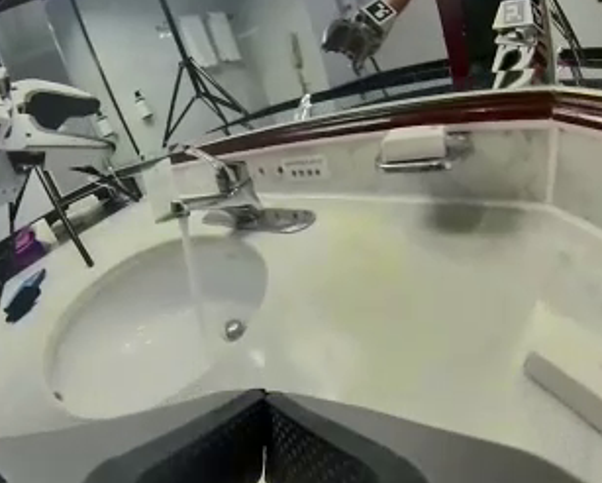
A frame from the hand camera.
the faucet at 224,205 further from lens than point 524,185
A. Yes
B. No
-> A
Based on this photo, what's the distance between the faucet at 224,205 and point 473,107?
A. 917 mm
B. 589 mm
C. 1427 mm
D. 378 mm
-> D
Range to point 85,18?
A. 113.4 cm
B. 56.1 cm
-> A
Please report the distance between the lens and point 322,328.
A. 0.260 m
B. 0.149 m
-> A
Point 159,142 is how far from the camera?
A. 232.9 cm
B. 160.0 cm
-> B
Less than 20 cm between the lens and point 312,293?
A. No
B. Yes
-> A
